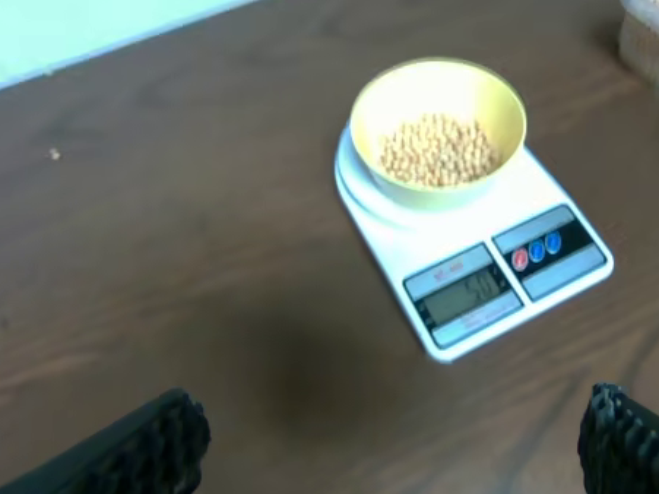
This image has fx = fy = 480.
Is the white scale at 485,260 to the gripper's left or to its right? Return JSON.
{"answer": "right"}
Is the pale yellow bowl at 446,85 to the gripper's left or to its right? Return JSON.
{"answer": "right"}
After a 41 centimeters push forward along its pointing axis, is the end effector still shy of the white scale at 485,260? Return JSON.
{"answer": false}
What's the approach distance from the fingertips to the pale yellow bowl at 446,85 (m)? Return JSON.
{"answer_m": 0.31}
